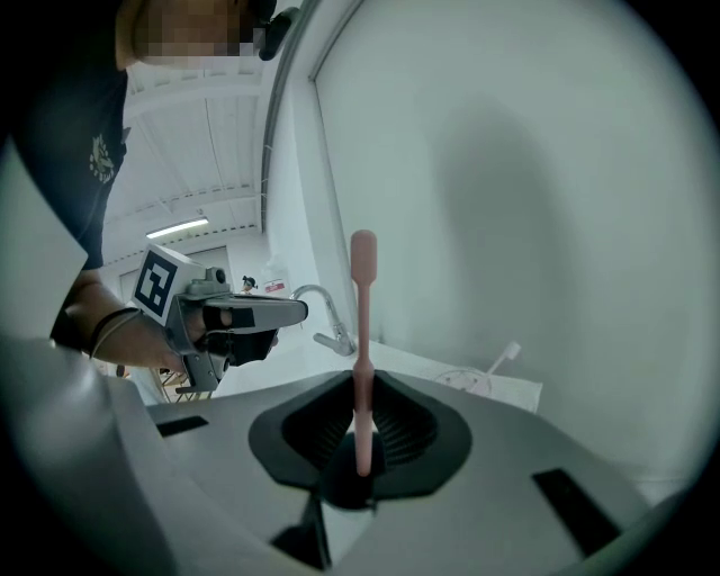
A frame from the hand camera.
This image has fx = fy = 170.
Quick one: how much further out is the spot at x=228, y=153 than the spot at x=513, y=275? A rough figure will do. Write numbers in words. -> one hundred seventeen centimetres
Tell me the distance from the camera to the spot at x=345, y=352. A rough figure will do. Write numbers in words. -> fifty-three centimetres
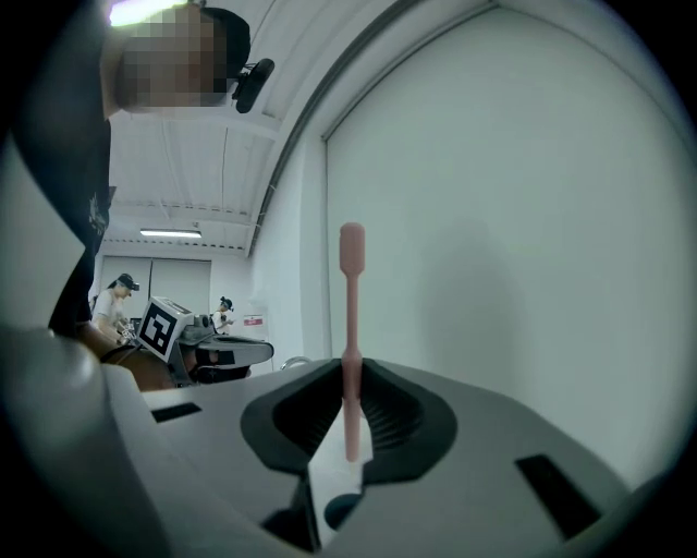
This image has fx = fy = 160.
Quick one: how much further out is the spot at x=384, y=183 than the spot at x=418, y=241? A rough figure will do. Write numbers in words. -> thirteen centimetres
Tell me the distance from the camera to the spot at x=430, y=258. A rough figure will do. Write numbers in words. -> forty-six centimetres
